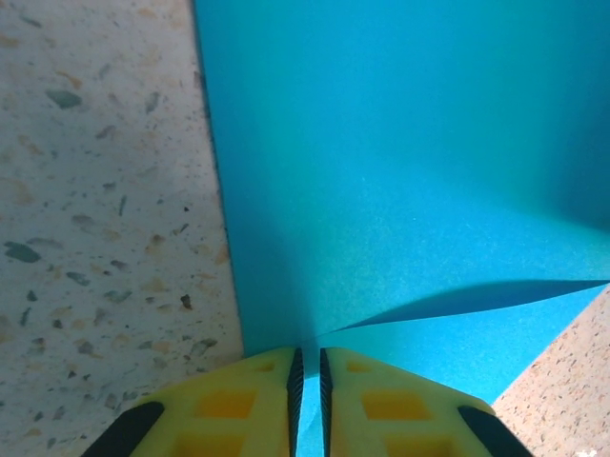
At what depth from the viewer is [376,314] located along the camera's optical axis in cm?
10.0

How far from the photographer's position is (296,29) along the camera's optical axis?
68mm

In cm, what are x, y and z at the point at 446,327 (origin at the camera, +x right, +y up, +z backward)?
(4.4, -3.1, -11.5)

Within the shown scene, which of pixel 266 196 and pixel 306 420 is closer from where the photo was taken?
pixel 266 196

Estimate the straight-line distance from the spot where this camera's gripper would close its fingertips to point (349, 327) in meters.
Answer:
0.01

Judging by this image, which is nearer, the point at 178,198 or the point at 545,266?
the point at 178,198

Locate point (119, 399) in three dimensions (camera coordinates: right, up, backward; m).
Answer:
(-0.039, -0.036, -0.077)

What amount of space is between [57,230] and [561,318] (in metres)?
0.17

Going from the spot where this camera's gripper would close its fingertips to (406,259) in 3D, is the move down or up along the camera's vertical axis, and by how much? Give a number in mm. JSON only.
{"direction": "up", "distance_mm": 26}

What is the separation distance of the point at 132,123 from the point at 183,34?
0.02 m

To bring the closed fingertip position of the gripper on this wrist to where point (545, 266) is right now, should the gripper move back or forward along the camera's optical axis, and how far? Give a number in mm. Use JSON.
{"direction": "forward", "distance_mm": 33}

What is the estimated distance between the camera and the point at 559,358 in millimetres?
152

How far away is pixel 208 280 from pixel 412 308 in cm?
5.9

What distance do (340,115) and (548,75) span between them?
2.52 inches

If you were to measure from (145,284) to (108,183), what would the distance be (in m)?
0.02

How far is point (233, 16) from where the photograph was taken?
0.208ft

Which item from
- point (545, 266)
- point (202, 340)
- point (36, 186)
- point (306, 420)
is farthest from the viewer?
point (545, 266)

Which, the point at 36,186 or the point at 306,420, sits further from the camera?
the point at 306,420

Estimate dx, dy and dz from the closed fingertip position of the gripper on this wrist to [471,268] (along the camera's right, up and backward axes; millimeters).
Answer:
(48, 22, -17)

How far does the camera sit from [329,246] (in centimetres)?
8.7

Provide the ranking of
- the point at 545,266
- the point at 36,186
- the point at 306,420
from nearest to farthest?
the point at 36,186 → the point at 306,420 → the point at 545,266

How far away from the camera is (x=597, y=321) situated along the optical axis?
15.5cm

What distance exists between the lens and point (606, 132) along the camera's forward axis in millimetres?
117

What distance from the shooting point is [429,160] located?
0.09m

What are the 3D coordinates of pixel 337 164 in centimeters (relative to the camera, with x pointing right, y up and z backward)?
(0.7, 1.4, -8.1)

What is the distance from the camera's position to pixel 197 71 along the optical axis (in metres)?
0.06

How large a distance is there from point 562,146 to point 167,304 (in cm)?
11.8
